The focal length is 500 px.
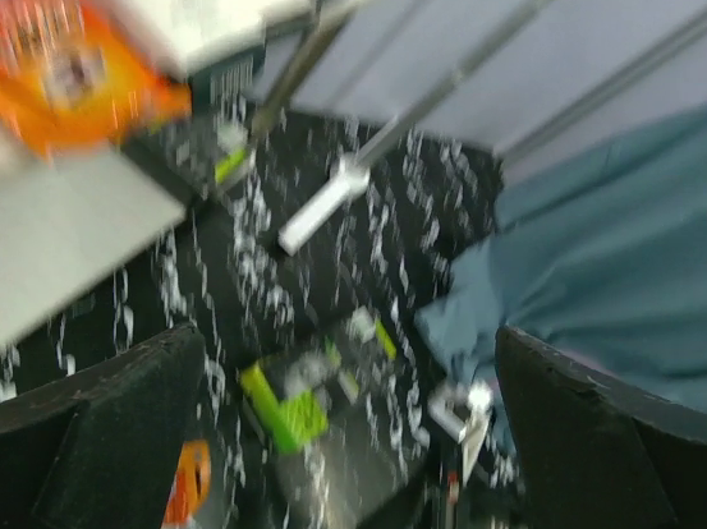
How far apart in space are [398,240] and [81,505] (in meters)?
0.737

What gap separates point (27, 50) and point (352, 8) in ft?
0.789

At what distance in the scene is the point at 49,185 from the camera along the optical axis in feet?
1.567

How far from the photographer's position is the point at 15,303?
0.425 m

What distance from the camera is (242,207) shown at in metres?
0.667

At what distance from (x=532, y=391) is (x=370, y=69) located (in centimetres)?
71.4

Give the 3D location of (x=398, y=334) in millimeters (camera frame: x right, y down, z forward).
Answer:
(66, 102, 732)

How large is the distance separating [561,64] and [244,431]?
2.530 ft

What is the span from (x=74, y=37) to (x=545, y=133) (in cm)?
96.0

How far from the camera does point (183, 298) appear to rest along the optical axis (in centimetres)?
57.6

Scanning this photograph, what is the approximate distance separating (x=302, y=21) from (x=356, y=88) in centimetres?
52.3

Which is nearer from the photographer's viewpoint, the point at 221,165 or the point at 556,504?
the point at 556,504

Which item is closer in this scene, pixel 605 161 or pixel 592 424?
pixel 592 424

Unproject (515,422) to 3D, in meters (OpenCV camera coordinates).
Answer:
(0.043, 0.042, 0.130)

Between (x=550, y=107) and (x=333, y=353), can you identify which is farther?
(x=550, y=107)

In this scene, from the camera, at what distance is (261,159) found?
716 millimetres

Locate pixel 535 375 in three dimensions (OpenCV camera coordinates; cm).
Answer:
(4.3, 2.6, 11.8)

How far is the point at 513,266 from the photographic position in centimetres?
83.6

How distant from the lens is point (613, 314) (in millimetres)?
710

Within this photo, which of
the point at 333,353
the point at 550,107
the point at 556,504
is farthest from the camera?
the point at 550,107

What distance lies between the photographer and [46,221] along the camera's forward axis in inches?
18.28

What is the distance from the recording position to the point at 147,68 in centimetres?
22.2

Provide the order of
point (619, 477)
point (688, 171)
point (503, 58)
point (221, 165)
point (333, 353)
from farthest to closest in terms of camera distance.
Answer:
point (503, 58) > point (688, 171) > point (333, 353) > point (221, 165) > point (619, 477)
